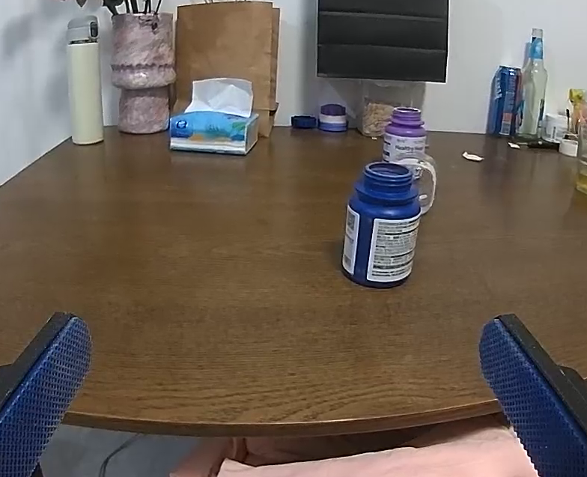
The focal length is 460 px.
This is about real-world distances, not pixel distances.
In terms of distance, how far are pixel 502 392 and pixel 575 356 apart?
270 millimetres

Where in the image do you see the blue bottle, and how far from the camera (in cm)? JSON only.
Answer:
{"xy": [381, 227], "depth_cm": 36.9}

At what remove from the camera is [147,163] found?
0.690 metres

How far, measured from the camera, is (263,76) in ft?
2.744

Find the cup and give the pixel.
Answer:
(426, 180)

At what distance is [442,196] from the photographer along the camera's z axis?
0.607 meters

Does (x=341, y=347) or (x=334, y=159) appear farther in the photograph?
(x=334, y=159)

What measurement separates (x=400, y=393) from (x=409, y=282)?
14.4 cm

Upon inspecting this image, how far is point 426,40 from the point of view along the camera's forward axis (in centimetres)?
78.2

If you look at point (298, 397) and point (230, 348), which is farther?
point (230, 348)

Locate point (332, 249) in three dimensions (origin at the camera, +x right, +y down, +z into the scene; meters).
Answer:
(0.039, 0.011, 0.458)

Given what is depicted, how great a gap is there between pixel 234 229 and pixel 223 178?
0.555 ft

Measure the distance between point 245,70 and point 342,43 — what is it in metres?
0.191

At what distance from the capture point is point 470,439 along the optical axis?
290mm

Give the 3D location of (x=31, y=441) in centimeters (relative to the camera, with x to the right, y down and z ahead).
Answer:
(-5.1, 4.2, 7.5)

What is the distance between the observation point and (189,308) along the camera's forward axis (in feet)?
1.166

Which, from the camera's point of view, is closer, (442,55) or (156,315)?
(156,315)

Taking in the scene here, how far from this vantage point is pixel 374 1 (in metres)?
0.760

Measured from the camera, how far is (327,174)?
0.676m
